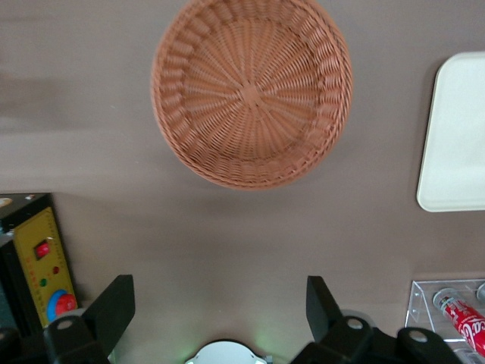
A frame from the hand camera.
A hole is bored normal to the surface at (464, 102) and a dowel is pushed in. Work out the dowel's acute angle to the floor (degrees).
89

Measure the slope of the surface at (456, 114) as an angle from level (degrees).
0

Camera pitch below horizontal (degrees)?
71

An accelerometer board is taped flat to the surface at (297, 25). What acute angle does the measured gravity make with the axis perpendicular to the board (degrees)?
59

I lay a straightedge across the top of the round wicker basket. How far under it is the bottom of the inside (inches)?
2

